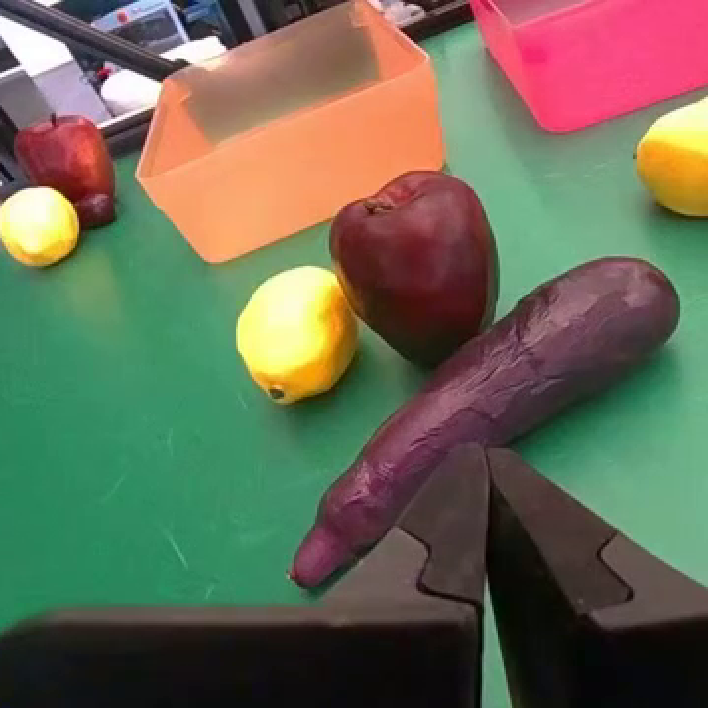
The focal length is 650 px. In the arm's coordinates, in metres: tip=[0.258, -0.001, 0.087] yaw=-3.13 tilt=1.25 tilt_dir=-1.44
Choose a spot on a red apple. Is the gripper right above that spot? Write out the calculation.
Red apple: at (411, 236)
Spot straight below the gripper: (592, 691)
Offset right in the image ≈ -0.026 m
Offset up in the image ≈ 0.132 m
Image right, in the arm's axes = (cos(yaw), sin(yaw)) = (cos(-3.13), sin(-3.13)) = (-1.000, -0.012)
Image up, in the arm's axes = (-sin(yaw), cos(yaw)) = (0.012, -1.000)
Move = offset right × image right + offset up × image up = -0.026 × (-1.000, -0.012) + 0.132 × (0.012, -1.000) = (0.028, -0.132) m
New position = tip + move = (0.258, -0.001) + (0.028, -0.132) = (0.286, -0.133) m
Length of the move = √(0.028² + (-0.132)²) = 0.135 m
Lined up (within 0.02 m)? 0.135 ≥ 0.02, so no
